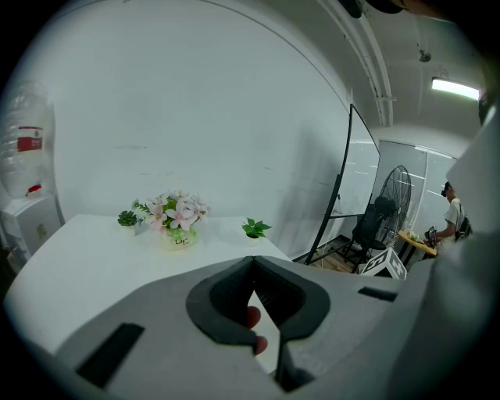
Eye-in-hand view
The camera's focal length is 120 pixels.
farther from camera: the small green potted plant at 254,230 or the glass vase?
The small green potted plant.
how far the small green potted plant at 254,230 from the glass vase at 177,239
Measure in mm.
258mm.
